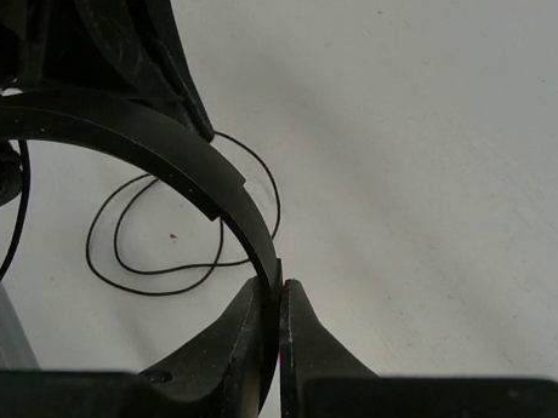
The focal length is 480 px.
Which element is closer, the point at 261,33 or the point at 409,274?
the point at 409,274

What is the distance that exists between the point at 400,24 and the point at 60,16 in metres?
0.355

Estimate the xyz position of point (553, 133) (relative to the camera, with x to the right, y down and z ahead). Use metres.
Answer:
(0.231, -0.063, 0.394)

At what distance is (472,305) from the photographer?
0.342 m

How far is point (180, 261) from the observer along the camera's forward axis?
0.379 meters

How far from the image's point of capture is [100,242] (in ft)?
1.288

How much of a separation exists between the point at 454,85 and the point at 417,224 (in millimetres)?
140

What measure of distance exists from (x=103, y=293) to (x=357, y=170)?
0.745 ft

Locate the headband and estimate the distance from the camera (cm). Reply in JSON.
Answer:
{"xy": [168, 153], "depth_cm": 11.1}

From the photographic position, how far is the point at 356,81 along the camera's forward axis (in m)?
0.435

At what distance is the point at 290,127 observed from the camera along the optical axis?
421mm

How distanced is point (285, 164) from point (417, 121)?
12.0 centimetres

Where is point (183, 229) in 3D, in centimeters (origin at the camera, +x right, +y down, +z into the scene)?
(-7.8, 1.7, 39.1)

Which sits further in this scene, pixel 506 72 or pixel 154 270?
pixel 506 72

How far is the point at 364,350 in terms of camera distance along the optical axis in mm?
336

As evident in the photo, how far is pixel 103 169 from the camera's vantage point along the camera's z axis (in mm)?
422

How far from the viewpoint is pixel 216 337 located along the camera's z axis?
9.4 cm

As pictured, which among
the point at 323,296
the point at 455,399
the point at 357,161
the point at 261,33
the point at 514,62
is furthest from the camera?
the point at 261,33
